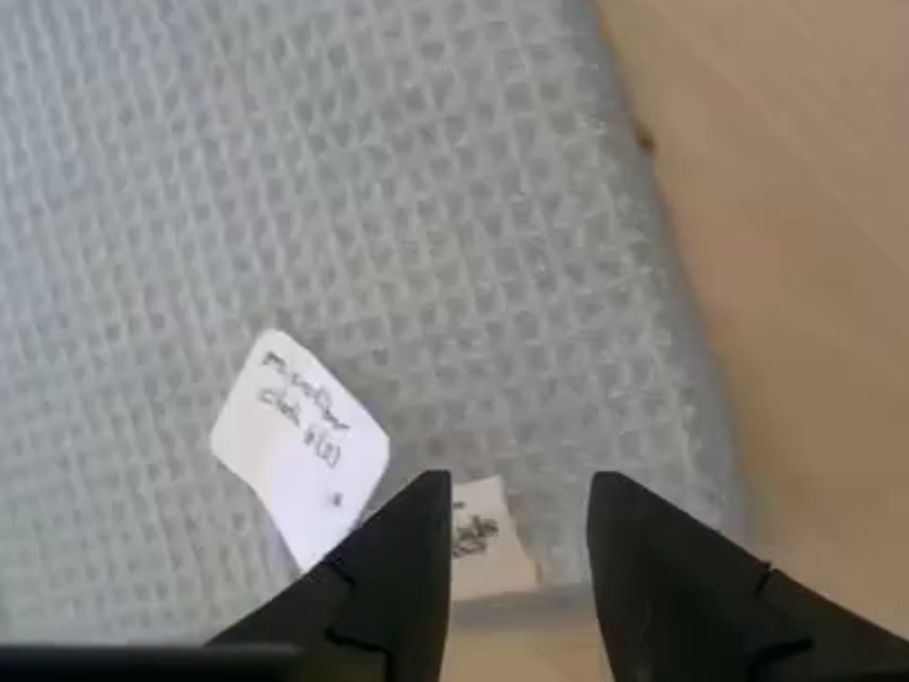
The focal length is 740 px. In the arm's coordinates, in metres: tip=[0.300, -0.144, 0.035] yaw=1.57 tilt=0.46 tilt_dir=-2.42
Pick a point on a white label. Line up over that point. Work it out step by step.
White label: pixel (302, 438)
Where the gripper would land: (574, 474)
Gap right in the image ~ -0.061 m
Gap up in the image ~ 0.006 m
Image right, in the arm's axes = (cos(yaw), sin(yaw)) = (cos(1.57), sin(1.57)) = (0.001, 1.000)
Image up, in the arm's axes = (-sin(yaw), cos(yaw)) = (-1.000, 0.001)
Move = gap right * image right + gap up * image up = -0.061 * (0.001, 1.000) + 0.006 * (-1.000, 0.001) = (-0.006, -0.061) m
New position = tip + move = (0.300, -0.144) + (-0.006, -0.061) = (0.294, -0.205) m
Distance to move = sqrt((-0.006)**2 + (-0.061)**2) = 0.061 m
Lined up before moving (within 0.02 m)? 0.061 >= 0.02, so no
